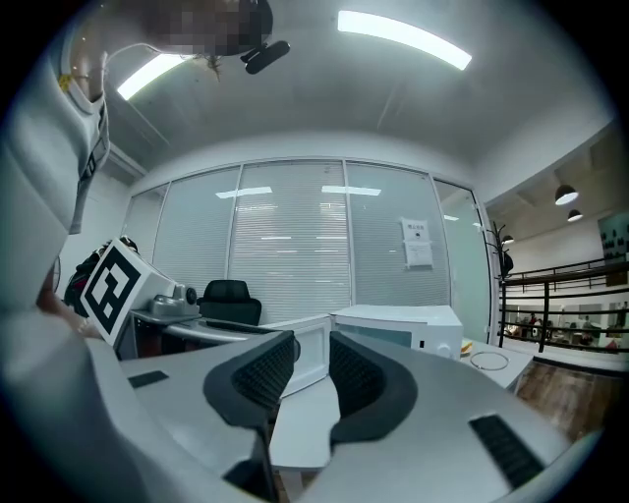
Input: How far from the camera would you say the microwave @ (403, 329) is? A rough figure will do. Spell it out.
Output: thirty-seven centimetres
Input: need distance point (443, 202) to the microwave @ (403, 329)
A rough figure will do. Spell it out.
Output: one hundred eighty centimetres
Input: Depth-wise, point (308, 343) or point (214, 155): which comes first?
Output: point (308, 343)
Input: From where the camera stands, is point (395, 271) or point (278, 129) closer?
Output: point (395, 271)
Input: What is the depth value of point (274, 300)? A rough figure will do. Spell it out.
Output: one hundred fifteen centimetres
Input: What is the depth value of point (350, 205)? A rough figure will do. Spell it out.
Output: one hundred thirty-one centimetres
